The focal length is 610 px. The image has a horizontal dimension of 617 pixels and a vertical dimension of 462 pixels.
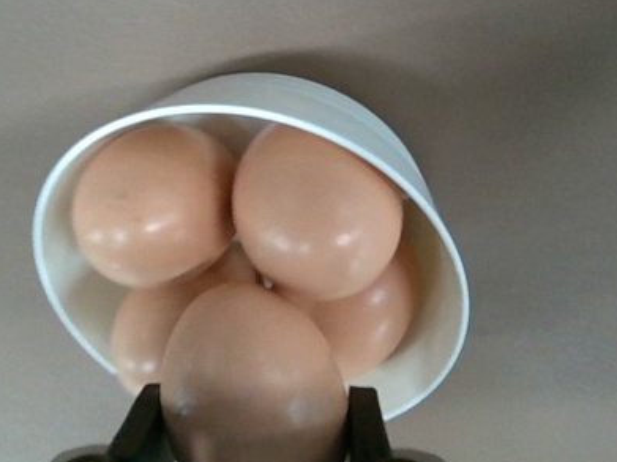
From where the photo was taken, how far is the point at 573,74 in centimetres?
15.9

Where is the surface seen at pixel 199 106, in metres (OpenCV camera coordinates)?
(-0.024, -0.027, 0.132)

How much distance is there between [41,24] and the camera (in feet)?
0.571

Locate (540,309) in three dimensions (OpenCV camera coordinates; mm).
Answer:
(80, 27, 212)

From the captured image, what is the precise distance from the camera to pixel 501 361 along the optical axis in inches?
9.08

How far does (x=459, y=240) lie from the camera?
198 mm

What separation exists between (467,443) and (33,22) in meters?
0.231

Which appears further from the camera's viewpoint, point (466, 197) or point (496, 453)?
point (496, 453)

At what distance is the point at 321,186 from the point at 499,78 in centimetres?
6.4

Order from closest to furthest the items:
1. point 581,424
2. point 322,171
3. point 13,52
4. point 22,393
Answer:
point 322,171
point 13,52
point 581,424
point 22,393

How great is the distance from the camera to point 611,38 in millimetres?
152

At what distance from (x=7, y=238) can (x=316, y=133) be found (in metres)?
0.157

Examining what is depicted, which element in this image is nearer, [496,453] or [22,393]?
[496,453]

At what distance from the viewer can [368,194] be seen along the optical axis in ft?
0.445

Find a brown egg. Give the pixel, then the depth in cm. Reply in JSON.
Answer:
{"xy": [253, 409], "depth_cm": 13.1}

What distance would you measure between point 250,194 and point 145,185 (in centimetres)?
2.6

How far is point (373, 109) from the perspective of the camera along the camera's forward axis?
0.174 metres

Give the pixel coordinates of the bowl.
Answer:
(253, 117)

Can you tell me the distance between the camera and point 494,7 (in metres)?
0.152
